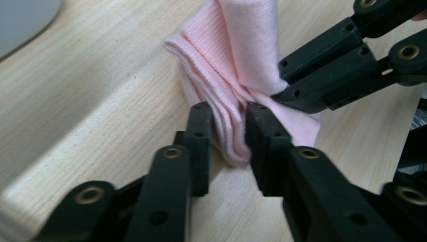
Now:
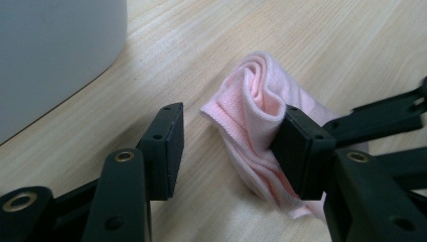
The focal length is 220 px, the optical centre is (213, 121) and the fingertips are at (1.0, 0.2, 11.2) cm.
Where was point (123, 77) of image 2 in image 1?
[65, 38]
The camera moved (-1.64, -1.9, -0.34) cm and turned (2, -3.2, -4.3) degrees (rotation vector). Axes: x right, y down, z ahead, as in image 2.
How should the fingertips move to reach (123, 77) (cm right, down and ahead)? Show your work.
Match in image 1: (65, 38)
Lens distortion: small
Corrected for the turn = (65, 38) rotated by (-2, 3.2, 4.3) degrees = (90, 39)
Disparity in y = 39 − 77 = -38 px
Pixels from centre = 39 − 121 = -82 px
Depth = (focal length × move down − pixels from centre × move ahead) / disparity = (220 × (-1.9) − (-82) × (-0.34)) / (-38) = (-418 − 27.88) / (-38) = -445.88 / (-38) = 11.7 cm
Right of the camera = (x − centre x) × depth / focal length = (123 − 213) × 11.7 / 220 = -4.8 cm
Down from the camera = (y − centre y) × depth / focal length = (77 − 121) × 11.7 / 220 = -2.3 cm
Offset = (right, down, depth) − fingertips = (-4.8, -2.3, 11.7) − (1.0, 0.2, 11.2) = (-5.8, -2.5, 0.5) cm
Between the fingers? no
